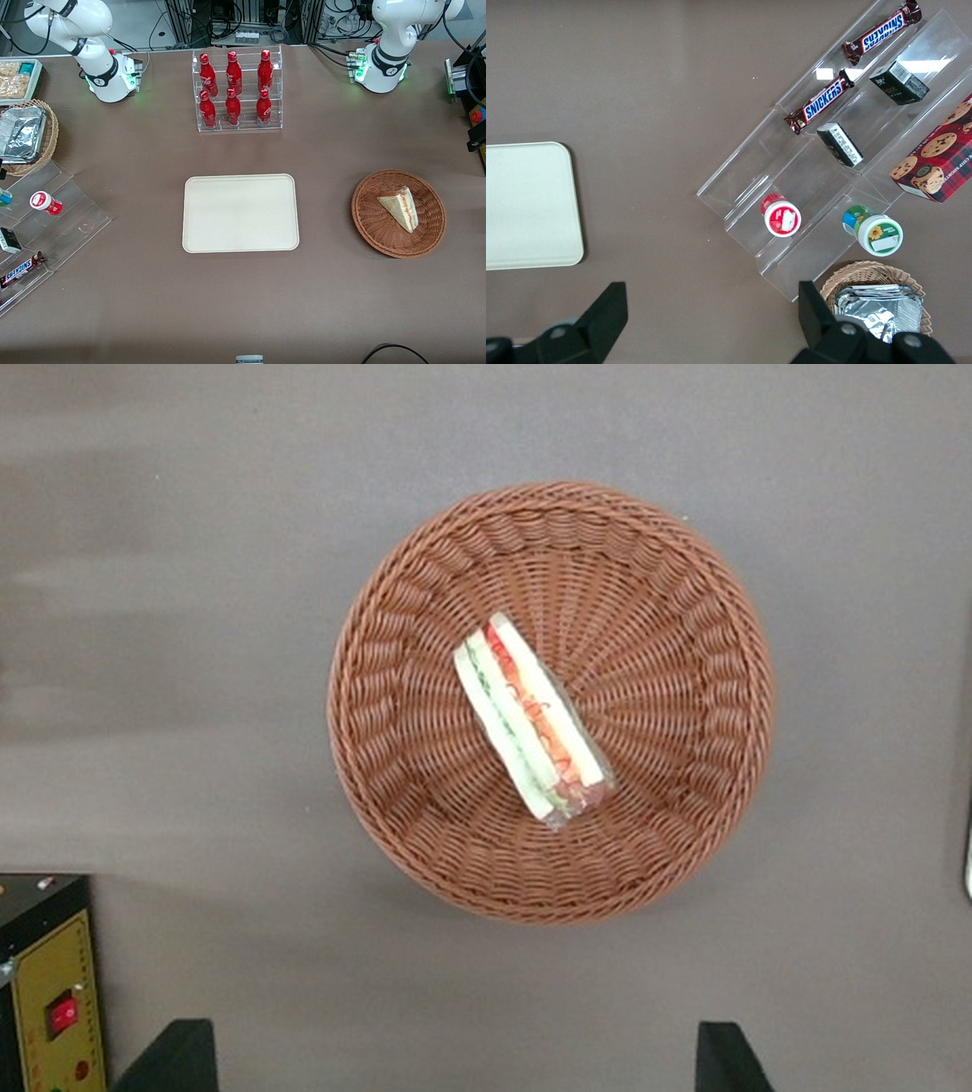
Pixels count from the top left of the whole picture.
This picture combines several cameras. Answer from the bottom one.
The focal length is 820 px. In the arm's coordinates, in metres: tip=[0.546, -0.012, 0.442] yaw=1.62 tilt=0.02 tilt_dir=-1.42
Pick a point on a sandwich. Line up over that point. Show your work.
Sandwich: at (528, 722)
Spot straight below the gripper: (507, 768)
Error right in the image ≈ 0.013 m
Error up in the image ≈ 0.026 m
Image right, in the arm's axes = (cos(yaw), sin(yaw)) = (cos(1.62), sin(1.62)) = (-0.049, 0.999)
Image up, in the arm's axes = (-sin(yaw), cos(yaw)) = (-0.999, -0.049)
Move = error right × image right + error up × image up = 0.013 × (-0.049, 0.999) + 0.026 × (-0.999, -0.049) = (-0.027, 0.012) m
Target = tip + move = (0.546, -0.012) + (-0.027, 0.012) = (0.519, 0.000) m
Length of the move = √((-0.027)² + 0.012²) = 0.030 m
Lined up before moving (within 0.02 m)? 0.030 ≥ 0.02, so no
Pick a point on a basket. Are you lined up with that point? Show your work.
Basket: at (687, 573)
Spot straight below the gripper: (507, 768)
Error right in the image ≈ 0.117 m
Error up in the image ≈ 0.117 m
Image right, in the arm's axes = (cos(yaw), sin(yaw)) = (cos(1.62), sin(1.62)) = (-0.049, 0.999)
Image up, in the arm's axes = (-sin(yaw), cos(yaw)) = (-0.999, -0.049)
Move = error right × image right + error up × image up = 0.117 × (-0.049, 0.999) + 0.117 × (-0.999, -0.049) = (-0.123, 0.111) m
Target = tip + move = (0.546, -0.012) + (-0.123, 0.111) = (0.423, 0.099) m
Length of the move = √((-0.123)² + 0.111²) = 0.166 m
Lined up (within 0.02 m)? 0.166 ≥ 0.02, so no
